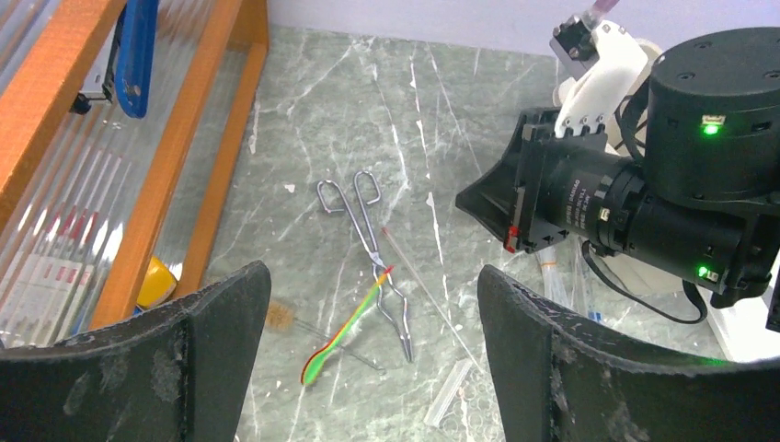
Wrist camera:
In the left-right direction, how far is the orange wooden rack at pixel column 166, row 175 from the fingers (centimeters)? The lateral shift required before the jaws line up with the orange wooden rack at pixel column 166, row 175 is 16.0 cm left.
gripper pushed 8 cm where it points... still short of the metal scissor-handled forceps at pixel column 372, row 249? yep
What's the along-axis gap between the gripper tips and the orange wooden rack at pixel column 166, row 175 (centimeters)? The forward offset of the orange wooden rack at pixel column 166, row 175 from the gripper's fingertips along the gripper's pointing direction is 12.9 cm.
